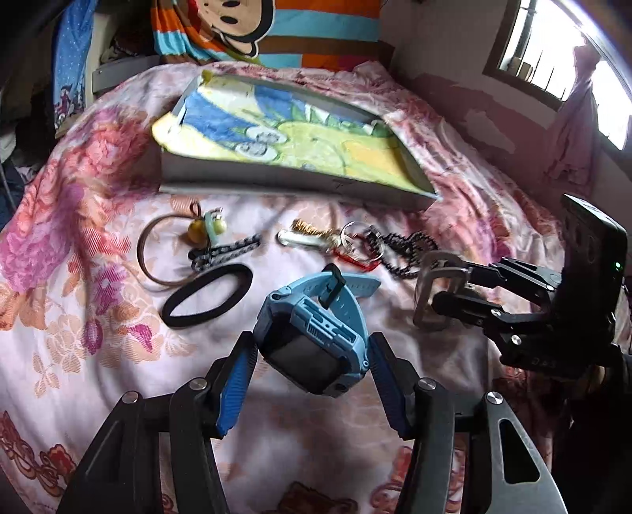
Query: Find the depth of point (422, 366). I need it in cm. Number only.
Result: 14.7
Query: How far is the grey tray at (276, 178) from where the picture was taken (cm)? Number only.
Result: 21.5
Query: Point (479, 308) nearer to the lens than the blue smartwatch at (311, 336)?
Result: Nope.
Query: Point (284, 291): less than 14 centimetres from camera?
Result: Yep.
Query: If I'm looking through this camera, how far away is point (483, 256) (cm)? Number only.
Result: 27.3
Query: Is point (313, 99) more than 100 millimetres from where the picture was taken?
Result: Yep.
